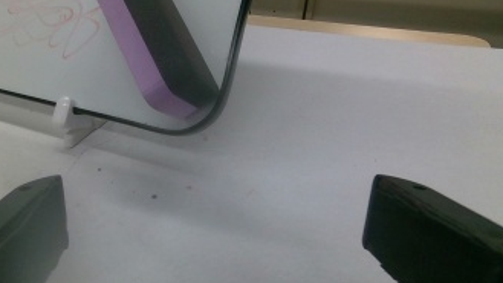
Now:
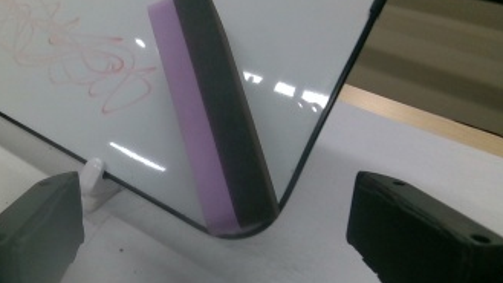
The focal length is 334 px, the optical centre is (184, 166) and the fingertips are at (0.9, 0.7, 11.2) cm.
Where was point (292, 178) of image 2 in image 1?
[228, 63]
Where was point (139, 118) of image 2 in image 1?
[94, 54]
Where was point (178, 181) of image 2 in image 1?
[134, 98]
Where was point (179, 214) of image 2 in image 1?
[141, 125]
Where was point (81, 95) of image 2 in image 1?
[43, 49]
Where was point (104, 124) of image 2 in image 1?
[66, 68]
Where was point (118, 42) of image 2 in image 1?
out of view
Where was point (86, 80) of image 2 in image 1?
[45, 35]
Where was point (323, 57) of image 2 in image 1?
out of view
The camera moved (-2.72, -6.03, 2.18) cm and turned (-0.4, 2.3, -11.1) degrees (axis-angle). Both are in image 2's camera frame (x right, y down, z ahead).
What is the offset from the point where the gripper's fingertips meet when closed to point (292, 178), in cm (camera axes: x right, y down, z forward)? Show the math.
Same point in image 1: (228, 63)
Lens distortion: small
Corrected for the turn = (228, 63) rotated by (0.4, -2.3, 11.1) degrees = (234, 70)
Parallax in y = 70 − 178 = -108 px
Pixels from centre = 70 − 166 = -96 px
Depth = (focal length × move down − pixels from centre × move ahead) ÷ parallax = (334 × (-6.03) − (-96) × 2.18) ÷ (-108) = (-2014.02 − (-209.28)) ÷ (-108) = -1804.74 ÷ (-108) = 16.7 cm
Right of the camera = (x − centre x) × depth ÷ focal length = (292 − 184) × 16.7 ÷ 334 = 5.4 cm
Down from the camera = (y − centre y) × depth ÷ focal length = (178 − 166) × 16.7 ÷ 334 = 0.6 cm
Offset = (right, down, depth) − fingertips = (5.4, 0.6, 16.7) − (0.9, 0.7, 11.2) = (4.5, -0.1, 5.5) cm
Between the fingers? no
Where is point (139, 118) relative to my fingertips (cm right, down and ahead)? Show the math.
Same point in image 1: (94, 54)
Lens distortion: small
Corrected for the turn = (94, 54) rotated by (0.4, -2.3, 11.1) degrees = (103, 33)
Parallax in y = 33 − 118 = -85 px
Pixels from centre = 33 − 166 = -133 px
Depth = (focal length × move down − pixels from centre × move ahead) ÷ parallax = (334 × (-6.03) − (-133) × 2.18) ÷ (-85) = (-2014.02 − (-289.94)) ÷ (-85) = -1724.08 ÷ (-85) = 20.3 cm
Right of the camera = (x − centre x) × depth ÷ focal length = (139 − 184) × 20.3 ÷ 334 = -2.7 cm
Down from the camera = (y − centre y) × depth ÷ focal length = (118 − 166) × 20.3 ÷ 334 = -2.9 cm
Offset = (right, down, depth) − fingertips = (-2.7, -2.9, 20.3) − (0.9, 0.7, 11.2) = (-3.6, -3.6, 9.1) cm
Between the fingers? no
